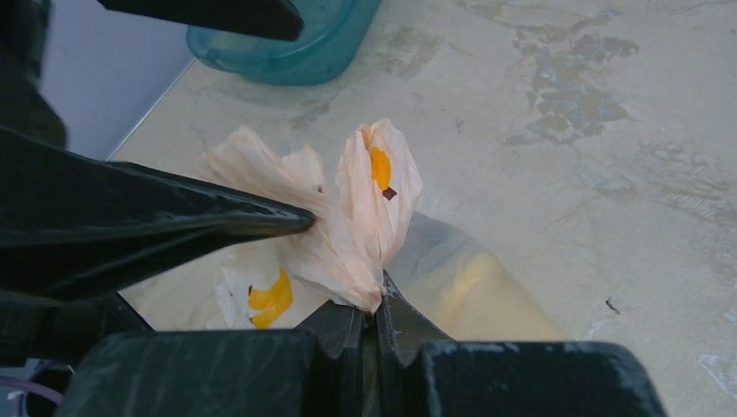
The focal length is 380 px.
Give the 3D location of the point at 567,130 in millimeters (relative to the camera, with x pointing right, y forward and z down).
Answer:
(190, 372, -82)

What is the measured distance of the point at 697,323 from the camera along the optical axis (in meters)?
0.277

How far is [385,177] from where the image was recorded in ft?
0.488

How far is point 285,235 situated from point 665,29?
46.0 centimetres

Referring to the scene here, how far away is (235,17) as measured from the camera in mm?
153

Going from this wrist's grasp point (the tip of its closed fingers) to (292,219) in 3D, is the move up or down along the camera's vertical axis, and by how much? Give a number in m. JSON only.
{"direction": "up", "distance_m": 0.024}

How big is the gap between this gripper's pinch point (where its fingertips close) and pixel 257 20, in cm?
11.7

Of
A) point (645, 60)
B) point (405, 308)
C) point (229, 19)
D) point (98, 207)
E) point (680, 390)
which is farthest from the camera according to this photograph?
point (645, 60)

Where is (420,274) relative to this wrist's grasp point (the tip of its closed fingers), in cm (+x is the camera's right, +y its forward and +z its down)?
(4.3, 19.8, 3.0)

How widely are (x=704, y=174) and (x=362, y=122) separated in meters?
0.336

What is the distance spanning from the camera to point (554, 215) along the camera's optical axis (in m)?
0.342

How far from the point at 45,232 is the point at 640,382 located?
0.089m

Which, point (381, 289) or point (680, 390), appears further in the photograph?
point (680, 390)

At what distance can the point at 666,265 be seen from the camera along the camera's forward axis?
0.979ft

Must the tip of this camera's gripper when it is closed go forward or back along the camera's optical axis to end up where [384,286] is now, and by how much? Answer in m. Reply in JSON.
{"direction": "back", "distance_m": 0.030}

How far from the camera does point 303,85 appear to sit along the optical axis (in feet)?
1.694

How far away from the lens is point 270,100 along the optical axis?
525mm

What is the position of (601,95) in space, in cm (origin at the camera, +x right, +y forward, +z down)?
(22.8, 37.6, -11.9)

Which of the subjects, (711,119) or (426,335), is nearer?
(426,335)

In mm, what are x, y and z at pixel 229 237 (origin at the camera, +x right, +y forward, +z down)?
(-48, 123, 8)

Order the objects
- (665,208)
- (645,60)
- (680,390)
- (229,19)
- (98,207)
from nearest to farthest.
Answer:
(98,207) → (229,19) → (680,390) → (665,208) → (645,60)

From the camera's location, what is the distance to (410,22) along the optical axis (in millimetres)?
506

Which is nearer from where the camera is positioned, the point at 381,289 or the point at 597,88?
the point at 381,289

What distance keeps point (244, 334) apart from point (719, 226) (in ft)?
1.282

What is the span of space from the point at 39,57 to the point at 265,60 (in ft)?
1.088

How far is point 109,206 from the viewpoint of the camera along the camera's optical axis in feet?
0.254

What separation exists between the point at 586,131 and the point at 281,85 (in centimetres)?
38.9
